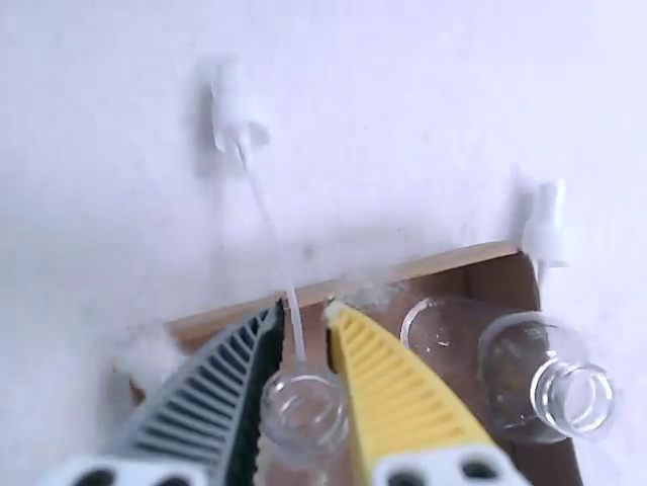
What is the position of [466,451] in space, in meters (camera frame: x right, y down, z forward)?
(0.025, 0.037, 0.081)

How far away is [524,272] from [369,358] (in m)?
0.09

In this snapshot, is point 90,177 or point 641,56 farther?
point 641,56

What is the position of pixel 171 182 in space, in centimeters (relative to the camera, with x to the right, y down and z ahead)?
(-6.9, -2.8, 20.5)

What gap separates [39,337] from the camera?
19.2 cm

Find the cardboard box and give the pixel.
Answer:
(434, 268)

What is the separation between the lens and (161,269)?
202mm

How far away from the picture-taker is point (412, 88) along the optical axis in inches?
8.88

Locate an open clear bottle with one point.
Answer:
(300, 410)

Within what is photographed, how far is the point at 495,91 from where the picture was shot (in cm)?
23.2

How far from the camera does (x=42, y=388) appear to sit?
0.19m

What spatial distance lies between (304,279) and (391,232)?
0.156 ft

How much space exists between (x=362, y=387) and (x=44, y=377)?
15.6 cm

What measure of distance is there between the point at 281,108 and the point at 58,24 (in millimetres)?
105

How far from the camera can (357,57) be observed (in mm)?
223

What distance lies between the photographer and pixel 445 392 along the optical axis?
0.321ft

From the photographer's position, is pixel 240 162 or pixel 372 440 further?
pixel 240 162

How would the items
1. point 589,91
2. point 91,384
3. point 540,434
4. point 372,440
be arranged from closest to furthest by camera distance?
point 372,440, point 540,434, point 91,384, point 589,91

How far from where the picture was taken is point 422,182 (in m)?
0.22
